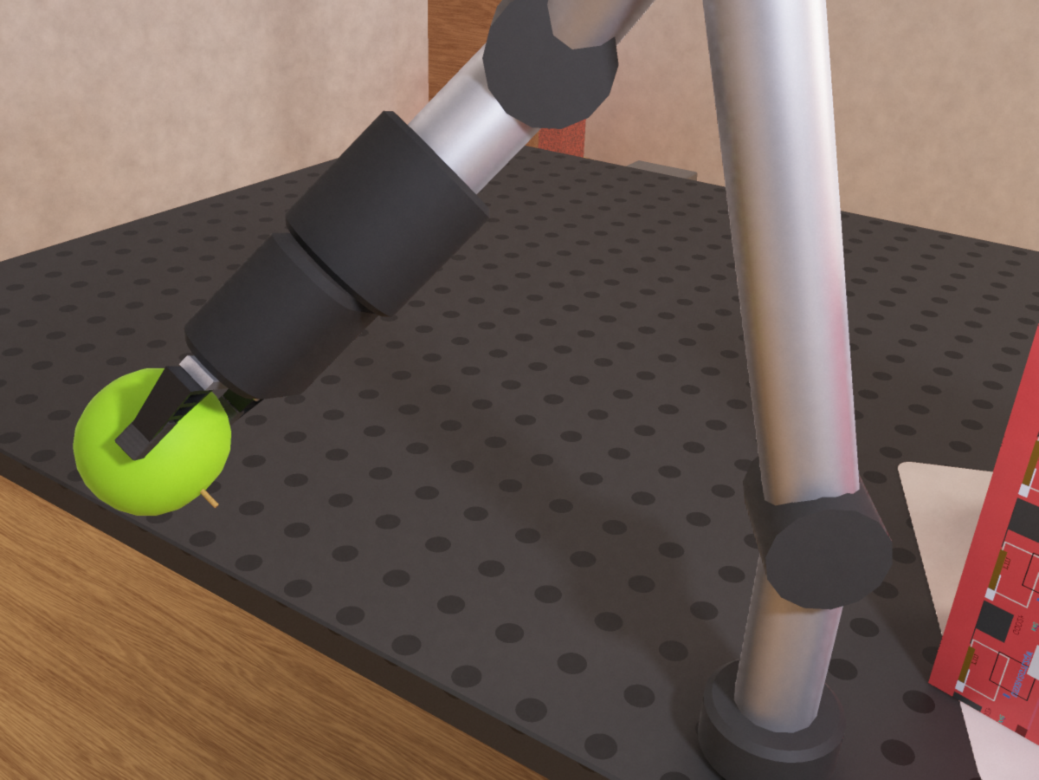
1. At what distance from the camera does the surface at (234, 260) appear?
around 1170 millimeters
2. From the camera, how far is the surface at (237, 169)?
around 3317 millimeters
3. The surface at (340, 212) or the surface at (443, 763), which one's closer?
the surface at (340, 212)
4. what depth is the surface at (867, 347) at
around 1020 millimeters
